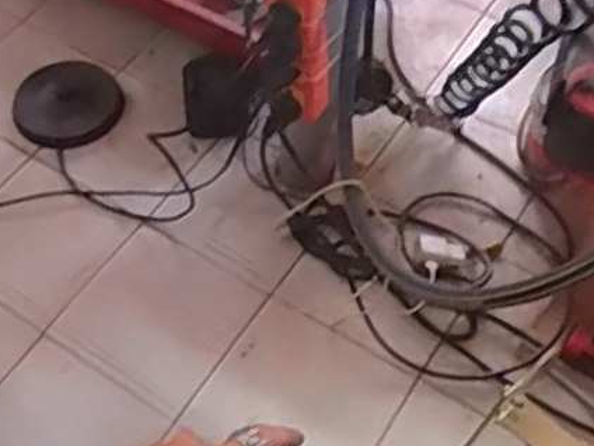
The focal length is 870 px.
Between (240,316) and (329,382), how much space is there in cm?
14.0

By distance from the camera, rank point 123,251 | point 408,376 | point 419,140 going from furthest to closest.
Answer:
point 419,140 > point 123,251 > point 408,376

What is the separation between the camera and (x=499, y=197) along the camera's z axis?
1.238 meters

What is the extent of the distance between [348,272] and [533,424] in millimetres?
448

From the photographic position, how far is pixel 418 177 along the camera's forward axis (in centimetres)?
125.1

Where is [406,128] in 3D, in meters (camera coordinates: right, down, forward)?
(0.156, -0.138, 1.291)

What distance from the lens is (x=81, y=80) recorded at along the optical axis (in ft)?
4.328

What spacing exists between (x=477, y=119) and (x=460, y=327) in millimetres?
346

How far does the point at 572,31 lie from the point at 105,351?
642 millimetres

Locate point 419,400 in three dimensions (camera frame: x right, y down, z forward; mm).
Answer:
(139, 206, 1030)

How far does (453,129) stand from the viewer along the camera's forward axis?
1.288 metres

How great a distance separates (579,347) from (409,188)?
1.035 ft

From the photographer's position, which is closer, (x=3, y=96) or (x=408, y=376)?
(x=408, y=376)

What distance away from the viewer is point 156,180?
121.7 centimetres

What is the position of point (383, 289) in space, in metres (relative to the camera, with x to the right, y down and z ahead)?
(0.103, 0.082, 1.092)

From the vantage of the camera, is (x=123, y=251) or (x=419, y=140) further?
(x=419, y=140)

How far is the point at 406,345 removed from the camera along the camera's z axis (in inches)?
41.97

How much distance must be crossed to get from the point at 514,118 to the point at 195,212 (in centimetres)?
47.7

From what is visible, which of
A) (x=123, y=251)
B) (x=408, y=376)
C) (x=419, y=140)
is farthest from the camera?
(x=419, y=140)

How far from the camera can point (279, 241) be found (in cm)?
115.7

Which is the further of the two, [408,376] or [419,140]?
[419,140]

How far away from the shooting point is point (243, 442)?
49.6cm

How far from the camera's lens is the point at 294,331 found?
1072 millimetres
